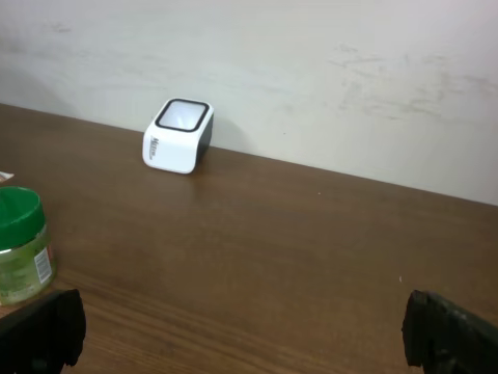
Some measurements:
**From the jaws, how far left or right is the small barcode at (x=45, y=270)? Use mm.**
177 mm left.

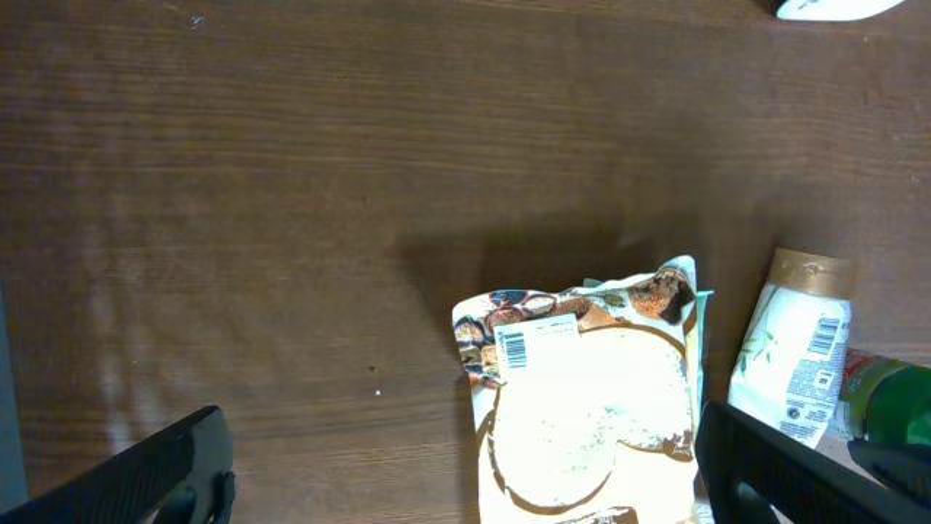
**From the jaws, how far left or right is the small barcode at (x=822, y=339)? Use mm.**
238 mm right.

